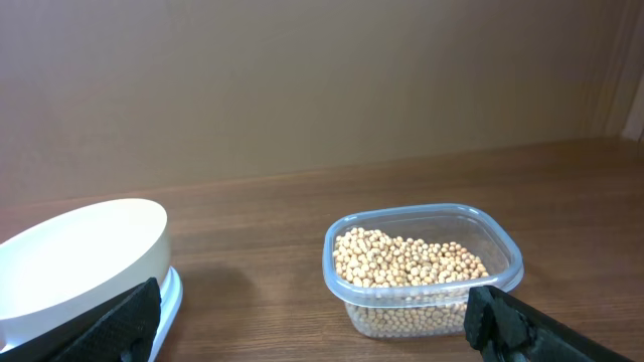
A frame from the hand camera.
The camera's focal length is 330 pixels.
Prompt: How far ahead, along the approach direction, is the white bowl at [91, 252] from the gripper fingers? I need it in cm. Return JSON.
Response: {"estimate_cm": 22.5}

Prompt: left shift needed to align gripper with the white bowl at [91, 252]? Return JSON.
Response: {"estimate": true}

